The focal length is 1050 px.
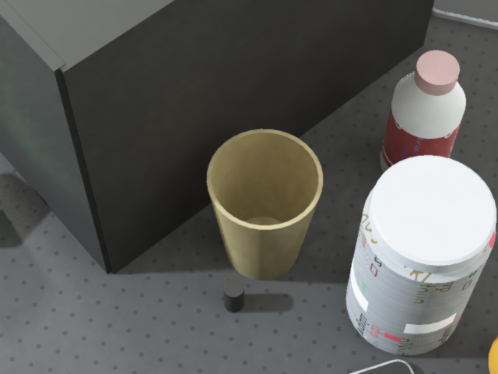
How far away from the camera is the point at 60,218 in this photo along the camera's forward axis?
80.9cm

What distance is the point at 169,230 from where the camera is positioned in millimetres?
804

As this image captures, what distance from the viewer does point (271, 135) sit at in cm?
73.1

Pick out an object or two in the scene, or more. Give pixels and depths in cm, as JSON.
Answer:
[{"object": "jar", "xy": [419, 253], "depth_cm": 63.4}, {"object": "cup", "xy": [264, 195], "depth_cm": 79.0}]

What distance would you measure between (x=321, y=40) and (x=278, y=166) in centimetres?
9.6

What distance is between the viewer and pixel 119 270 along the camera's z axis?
0.792 m

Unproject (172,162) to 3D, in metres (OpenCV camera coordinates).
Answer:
(-0.053, -0.017, 0.729)

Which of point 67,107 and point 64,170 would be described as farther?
point 64,170

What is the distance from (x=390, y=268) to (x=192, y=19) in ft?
0.639

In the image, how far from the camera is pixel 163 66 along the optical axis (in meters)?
0.634

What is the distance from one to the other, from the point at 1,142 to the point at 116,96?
0.743 ft

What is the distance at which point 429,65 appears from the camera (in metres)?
0.733

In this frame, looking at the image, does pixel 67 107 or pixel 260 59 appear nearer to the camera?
pixel 67 107

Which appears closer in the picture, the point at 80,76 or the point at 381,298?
the point at 80,76

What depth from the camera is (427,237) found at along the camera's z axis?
640 millimetres

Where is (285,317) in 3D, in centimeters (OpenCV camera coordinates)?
(2.7, 9.6, 77.5)

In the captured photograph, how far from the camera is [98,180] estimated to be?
0.675 meters

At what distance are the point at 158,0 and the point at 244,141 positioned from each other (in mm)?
166
